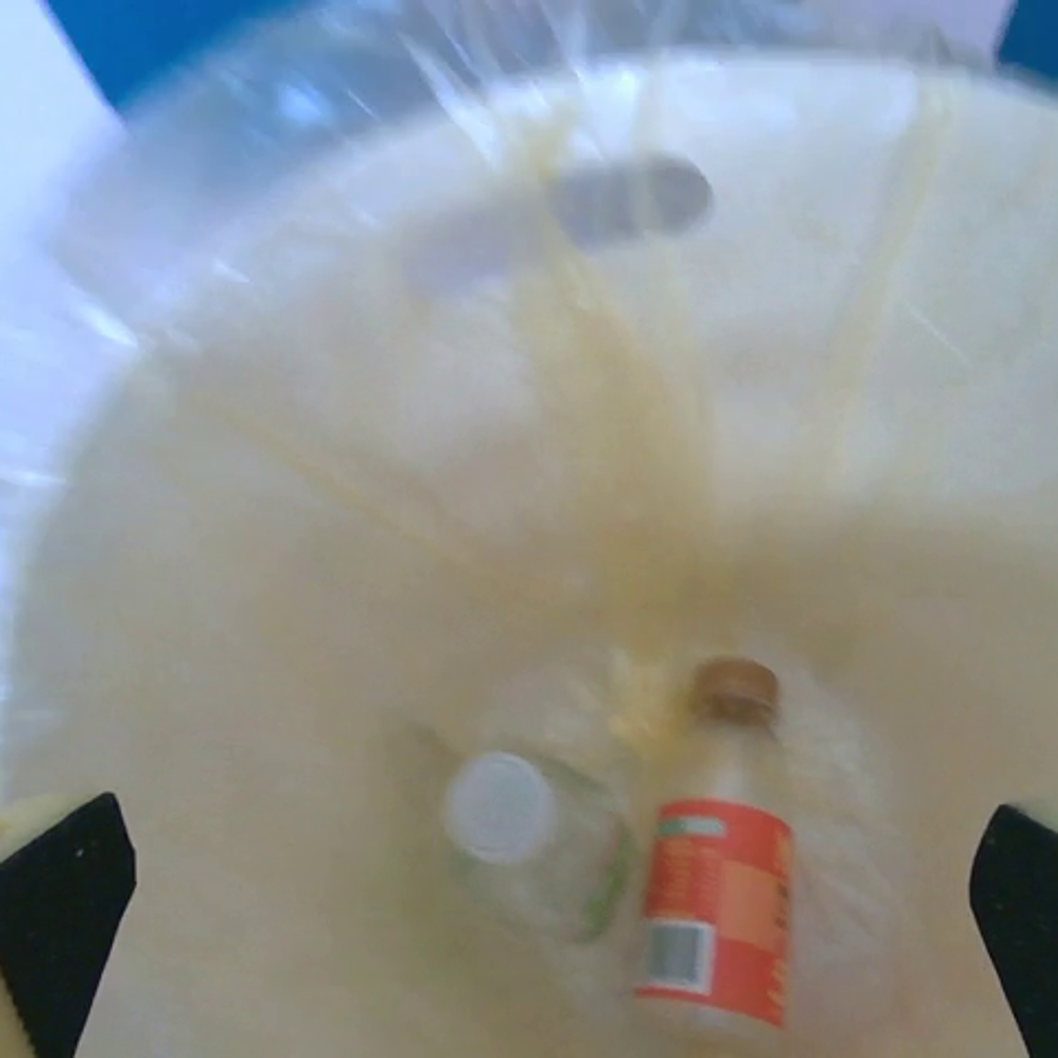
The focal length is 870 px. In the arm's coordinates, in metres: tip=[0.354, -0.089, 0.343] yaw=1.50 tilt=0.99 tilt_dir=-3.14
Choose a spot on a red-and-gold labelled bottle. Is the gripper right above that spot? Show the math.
Red-and-gold labelled bottle: pixel (710, 986)
Going straight down, the gripper lands at: (628, 971)
Gap right in the image ≈ 0.030 m
Gap up in the image ≈ -0.006 m
Image right, in the arm's axes = (cos(yaw), sin(yaw)) = (cos(1.50), sin(1.50)) = (0.071, 0.997)
Image up, in the arm's axes = (-sin(yaw), cos(yaw)) = (-0.997, 0.071)
Move = gap right × image right + gap up × image up = 0.030 × (0.071, 0.997) + (-0.006) × (-0.997, 0.071) = (0.008, 0.029) m
Goal = tip + move = (0.354, -0.089) + (0.008, 0.029) = (0.362, -0.060) m
Distance to move = √(0.008² + 0.029²) = 0.030 m
Lined up (within 0.02 m)? 0.030 ≥ 0.02, so no
